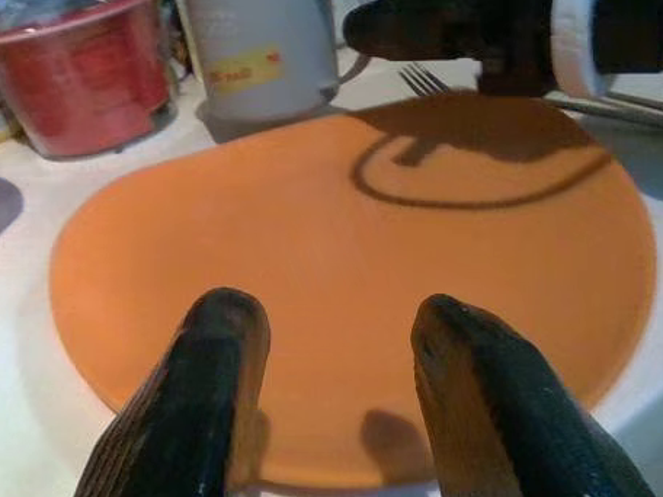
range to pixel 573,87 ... 218 mm
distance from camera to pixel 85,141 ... 370 mm
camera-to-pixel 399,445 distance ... 149 mm
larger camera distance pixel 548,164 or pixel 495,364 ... pixel 548,164
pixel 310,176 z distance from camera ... 287 mm
